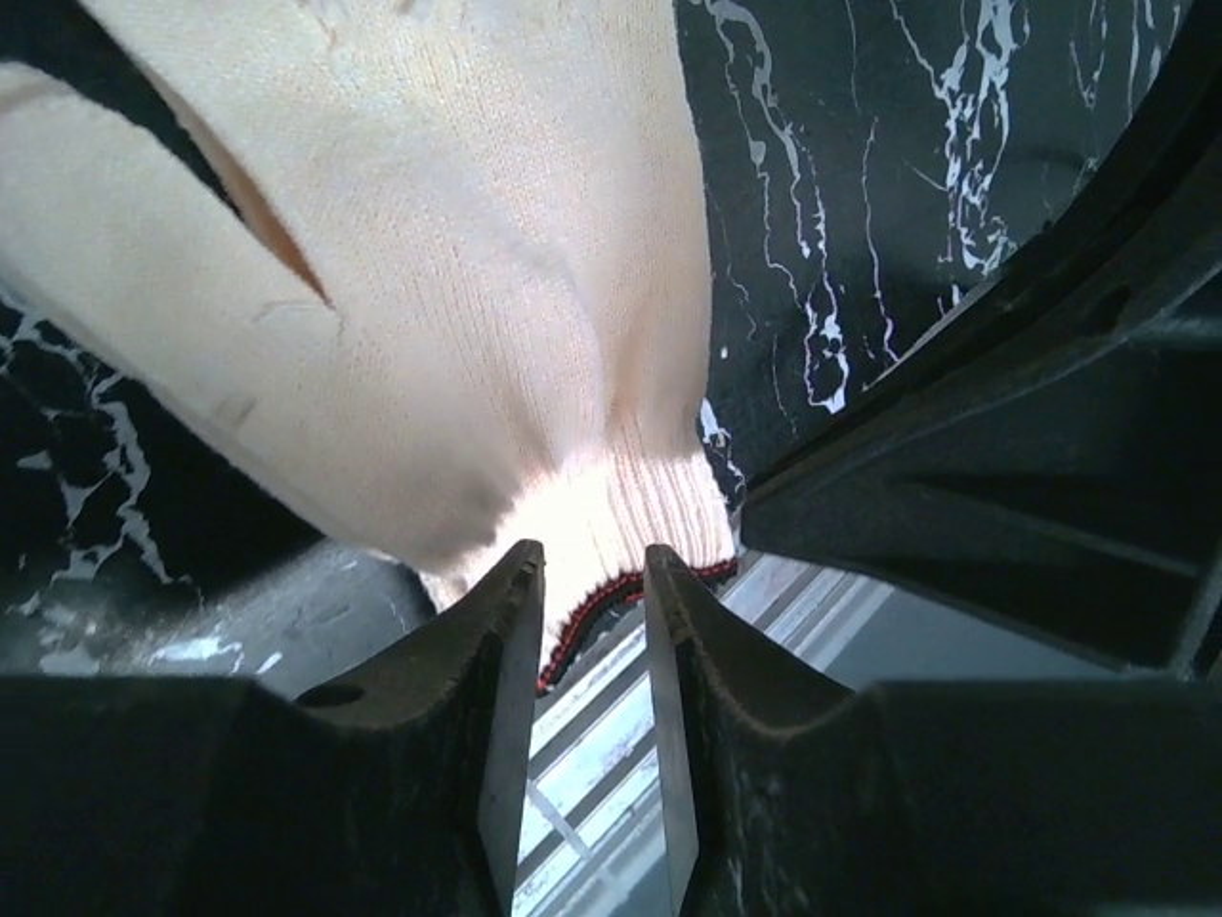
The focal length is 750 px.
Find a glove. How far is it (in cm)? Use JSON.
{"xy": [440, 333], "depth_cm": 15.2}
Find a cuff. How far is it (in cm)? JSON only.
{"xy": [631, 497], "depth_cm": 18.3}
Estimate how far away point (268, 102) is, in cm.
12.9
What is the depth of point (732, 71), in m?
0.209
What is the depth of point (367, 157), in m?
0.138
